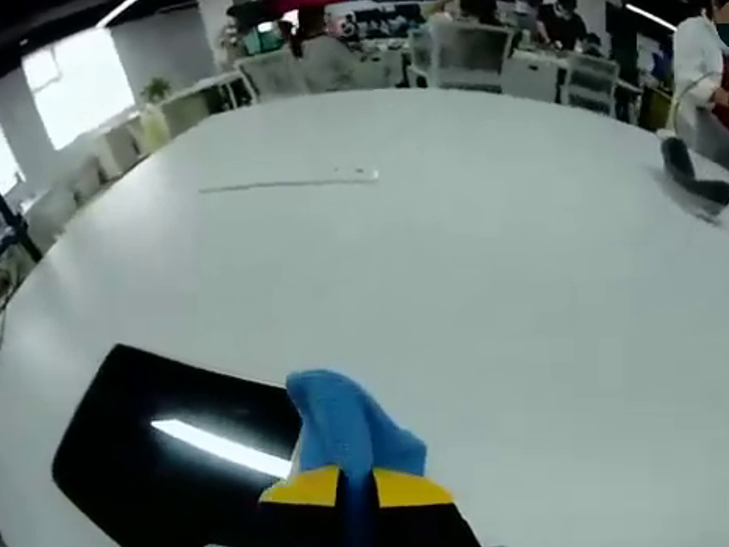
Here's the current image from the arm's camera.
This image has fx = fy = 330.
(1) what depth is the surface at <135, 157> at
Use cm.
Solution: Roughly 374.8 cm.
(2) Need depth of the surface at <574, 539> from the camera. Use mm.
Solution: Maybe 112 mm.
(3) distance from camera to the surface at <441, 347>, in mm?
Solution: Its depth is about 224 mm.
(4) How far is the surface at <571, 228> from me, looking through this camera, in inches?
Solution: About 12.2 in.
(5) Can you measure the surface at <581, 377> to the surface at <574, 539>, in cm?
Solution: I get 11.4 cm.
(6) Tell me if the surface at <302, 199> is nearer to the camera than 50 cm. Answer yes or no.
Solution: yes
